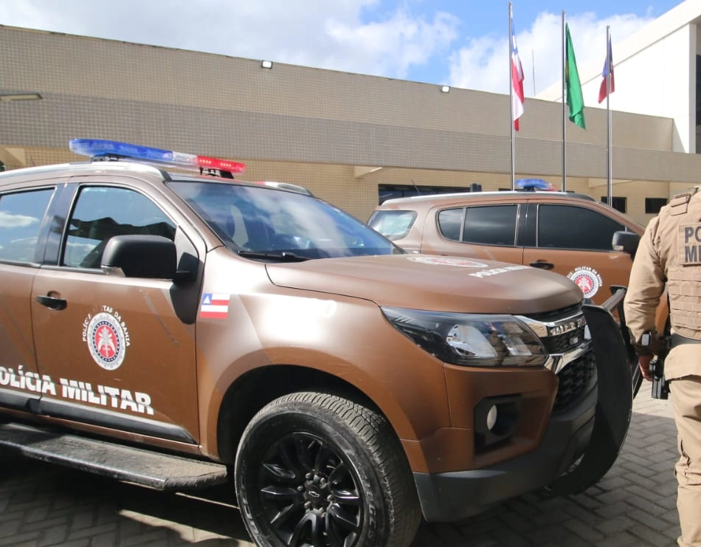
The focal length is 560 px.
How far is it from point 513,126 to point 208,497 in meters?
13.0

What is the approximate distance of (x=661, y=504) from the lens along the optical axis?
2807 mm

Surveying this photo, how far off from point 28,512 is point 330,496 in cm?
204

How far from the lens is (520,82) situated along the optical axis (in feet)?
46.9

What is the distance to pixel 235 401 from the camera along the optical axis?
8.05ft

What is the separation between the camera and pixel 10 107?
1160 cm

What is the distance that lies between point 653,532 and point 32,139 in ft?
40.7

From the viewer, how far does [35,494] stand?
3502mm

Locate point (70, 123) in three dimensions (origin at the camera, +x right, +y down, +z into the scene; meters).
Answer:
(-5.46, -2.93, 11.89)

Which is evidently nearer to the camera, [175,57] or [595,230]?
[595,230]

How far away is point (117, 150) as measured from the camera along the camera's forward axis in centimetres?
352

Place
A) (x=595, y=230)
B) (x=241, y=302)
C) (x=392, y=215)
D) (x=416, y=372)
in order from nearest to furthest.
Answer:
(x=416, y=372)
(x=241, y=302)
(x=595, y=230)
(x=392, y=215)

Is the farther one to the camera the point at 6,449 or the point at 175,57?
the point at 175,57

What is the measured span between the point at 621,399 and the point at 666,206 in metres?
0.88

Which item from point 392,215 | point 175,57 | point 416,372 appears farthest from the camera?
point 175,57

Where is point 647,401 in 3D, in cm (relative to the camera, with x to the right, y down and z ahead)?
(262, 112, 466)

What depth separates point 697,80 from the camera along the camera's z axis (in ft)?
75.5

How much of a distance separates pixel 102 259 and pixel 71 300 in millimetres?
443

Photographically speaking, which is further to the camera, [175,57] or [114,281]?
[175,57]

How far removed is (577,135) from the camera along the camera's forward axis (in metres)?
20.7

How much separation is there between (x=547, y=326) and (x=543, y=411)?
0.33 metres

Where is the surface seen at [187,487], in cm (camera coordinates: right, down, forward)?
(-69, 92, 245)

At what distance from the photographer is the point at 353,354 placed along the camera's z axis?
6.77 ft
